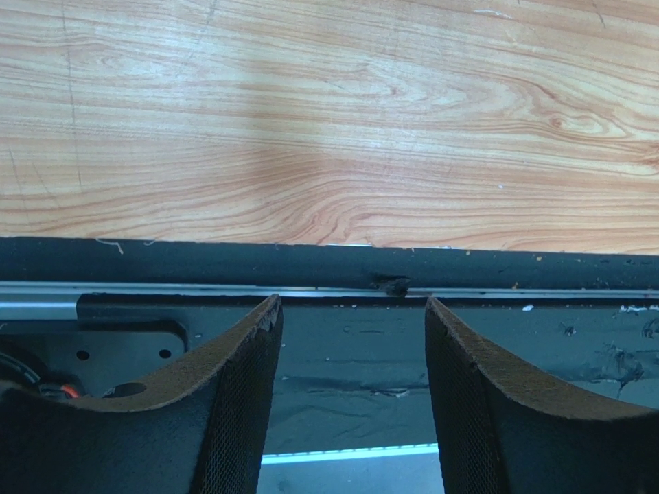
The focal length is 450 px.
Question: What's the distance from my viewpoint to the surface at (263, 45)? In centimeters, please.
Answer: Approx. 18.9 cm.

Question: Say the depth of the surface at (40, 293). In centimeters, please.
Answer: Approx. 23.3 cm.

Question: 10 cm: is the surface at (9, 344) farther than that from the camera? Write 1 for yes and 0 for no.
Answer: 1

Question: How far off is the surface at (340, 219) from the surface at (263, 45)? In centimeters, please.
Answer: Approx. 8.8 cm.

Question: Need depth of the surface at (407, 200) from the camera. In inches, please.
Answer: Approx. 9.0 in.

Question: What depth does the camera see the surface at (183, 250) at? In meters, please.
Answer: Approx. 0.234 m.

